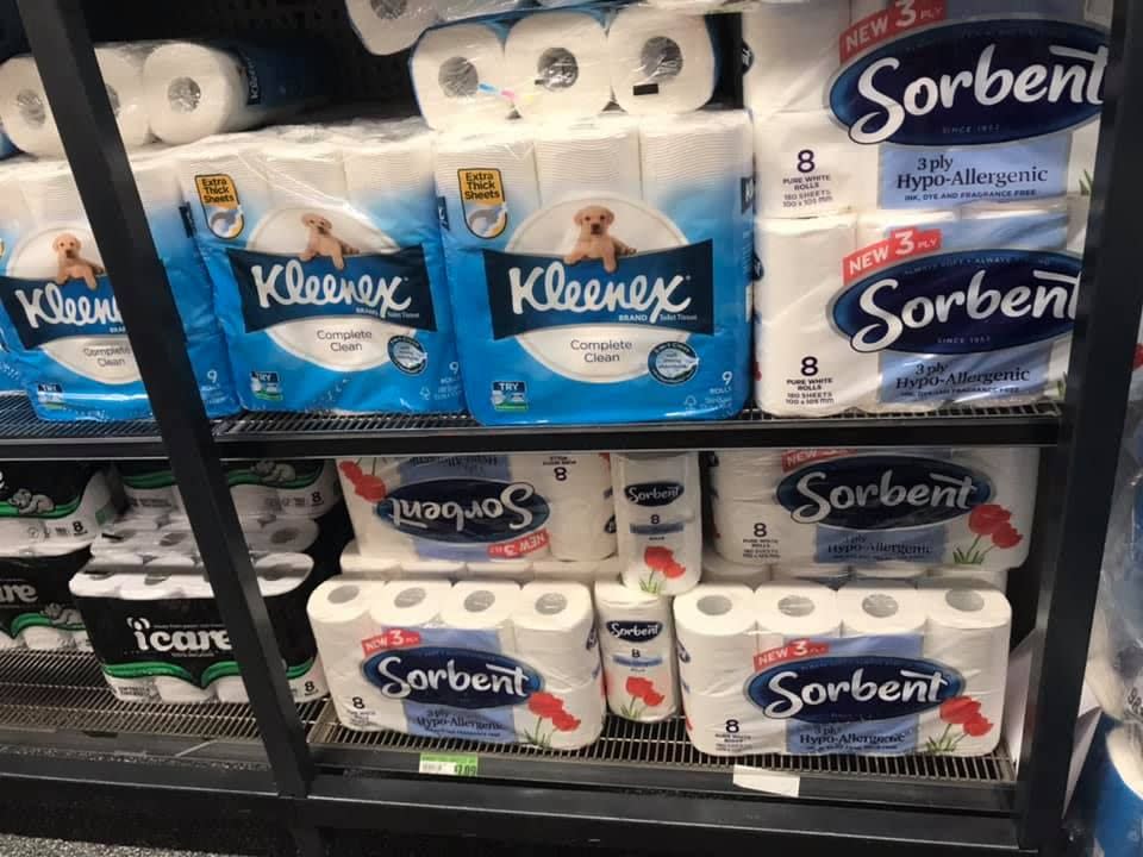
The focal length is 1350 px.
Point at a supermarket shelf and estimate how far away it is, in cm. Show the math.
Pixel: (625, 438)
Edge pixels: (214, 432), (1054, 426)
Size in the image = √((1054 − 214)² + (432 − 426)²) = 840 px
Physical size ≈ 92.0 cm
Depth = focal length × physical size ÷ size in the image = 1350 × 92.0 ÷ 840 = 147.9 cm
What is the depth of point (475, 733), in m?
1.744
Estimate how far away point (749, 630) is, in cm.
159.6
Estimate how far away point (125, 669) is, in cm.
182.3
